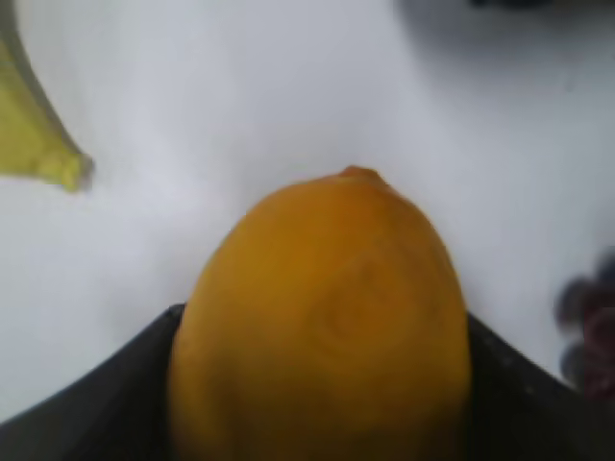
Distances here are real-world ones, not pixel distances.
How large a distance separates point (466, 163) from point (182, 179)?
93 millimetres

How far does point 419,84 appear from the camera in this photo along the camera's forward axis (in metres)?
0.152

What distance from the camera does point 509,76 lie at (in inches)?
6.04

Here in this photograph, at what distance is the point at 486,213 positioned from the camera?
15.8 centimetres

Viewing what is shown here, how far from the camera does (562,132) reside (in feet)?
0.512

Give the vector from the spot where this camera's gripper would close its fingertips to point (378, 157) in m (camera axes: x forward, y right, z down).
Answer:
(0.034, 0.020, -0.052)

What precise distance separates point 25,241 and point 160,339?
8.1 cm

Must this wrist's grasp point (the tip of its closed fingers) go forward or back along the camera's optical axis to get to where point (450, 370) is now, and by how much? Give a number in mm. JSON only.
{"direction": "back", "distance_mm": 35}

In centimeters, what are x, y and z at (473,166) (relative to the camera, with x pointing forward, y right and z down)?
(15.6, 5.4, -1.7)

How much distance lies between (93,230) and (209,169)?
0.042m

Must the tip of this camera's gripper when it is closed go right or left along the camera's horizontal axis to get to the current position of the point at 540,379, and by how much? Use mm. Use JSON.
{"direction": "right", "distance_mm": 39}

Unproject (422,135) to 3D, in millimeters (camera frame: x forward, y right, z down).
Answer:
(154, 36, -27)

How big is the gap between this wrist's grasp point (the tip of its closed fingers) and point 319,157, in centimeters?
6.1

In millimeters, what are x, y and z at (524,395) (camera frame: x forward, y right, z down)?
(79, 36, 30)

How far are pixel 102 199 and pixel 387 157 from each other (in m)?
0.093

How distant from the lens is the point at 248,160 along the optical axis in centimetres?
15.2

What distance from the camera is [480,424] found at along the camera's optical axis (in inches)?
3.74

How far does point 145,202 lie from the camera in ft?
0.498

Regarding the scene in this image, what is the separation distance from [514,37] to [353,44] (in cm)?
5.2

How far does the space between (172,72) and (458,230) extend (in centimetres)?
10.5

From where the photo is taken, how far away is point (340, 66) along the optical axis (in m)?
0.150

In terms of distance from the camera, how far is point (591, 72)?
0.507 feet
